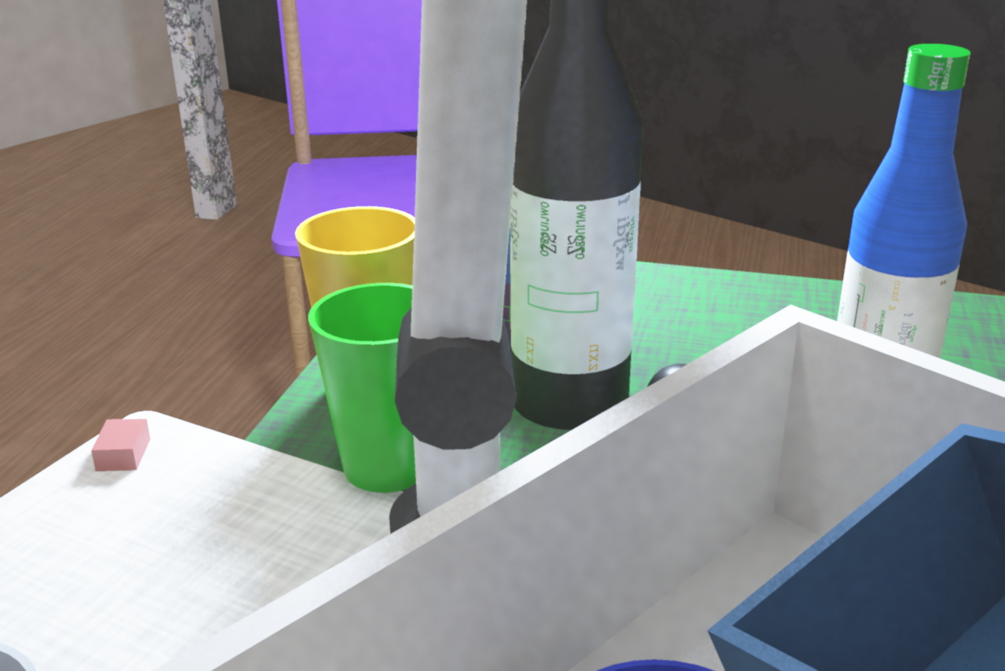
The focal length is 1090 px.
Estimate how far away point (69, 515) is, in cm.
60.2
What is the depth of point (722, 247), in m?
2.874
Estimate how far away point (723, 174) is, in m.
2.998
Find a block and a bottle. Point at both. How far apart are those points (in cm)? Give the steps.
Block: pixel (121, 445), depth ≈ 63.6 cm
Bottle: pixel (911, 214), depth ≈ 58.3 cm
Difference across the image ≈ 46.0 cm
Depth difference = 63.6 - 58.3 = 5.3 cm
Distance = √(difference across the image² + depth difference²) = √(46.0² + 5.3²) = 46.3 cm
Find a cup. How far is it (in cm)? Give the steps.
Pixel: (365, 382)
Opposite edges: (360, 285), (364, 490)
Size in the image = √((364 - 360)² + (490 - 285)²) = 205 px
True size ≈ 11.6 cm
Depth = focal length · true size / size in the image = 1090 · 11.6 / 205 = 61.7 cm
